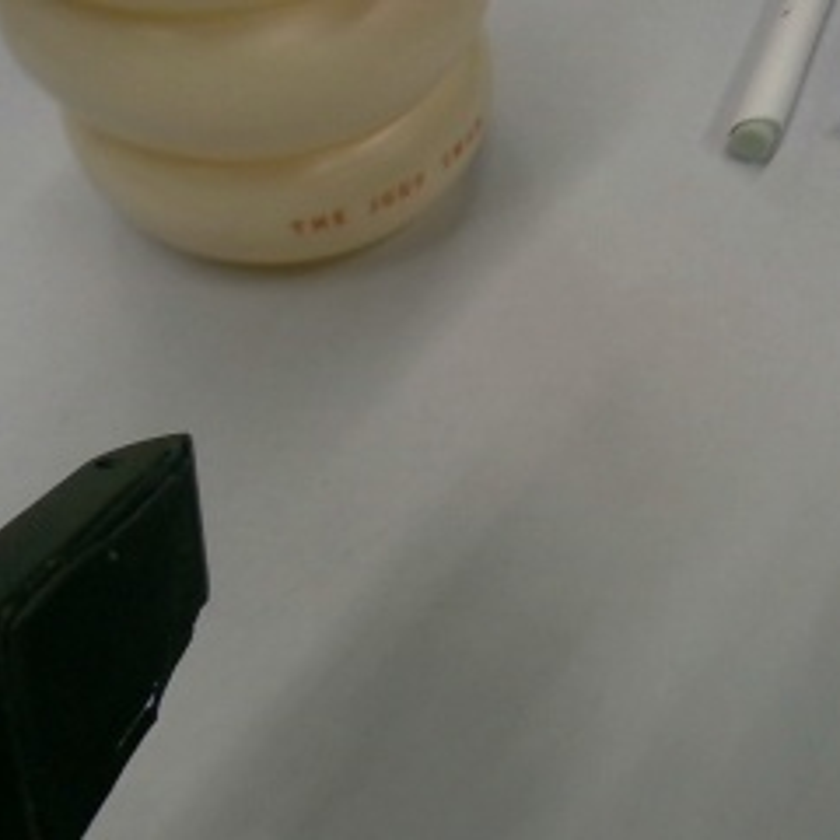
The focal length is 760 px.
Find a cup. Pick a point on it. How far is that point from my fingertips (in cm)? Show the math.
Where the fingertips would meet: pixel (523, 471), depth ≈ 11.4 cm
Cup: pixel (257, 120), depth ≈ 13.6 cm
Ahead = object depth − fingertip depth = 13.6 − 11.4 = 2.2 cm
Right of the fingertips ≈ -4.6 cm
Down from the fingertips ≈ -6.1 cm
Total distance = √(ahead² + right² + down²) = √(2.2² + (-4.6)² + (-6.1)²) = 8.0 cm
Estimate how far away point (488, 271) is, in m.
0.183
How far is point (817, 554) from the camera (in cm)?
15.1
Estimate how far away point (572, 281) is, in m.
0.181
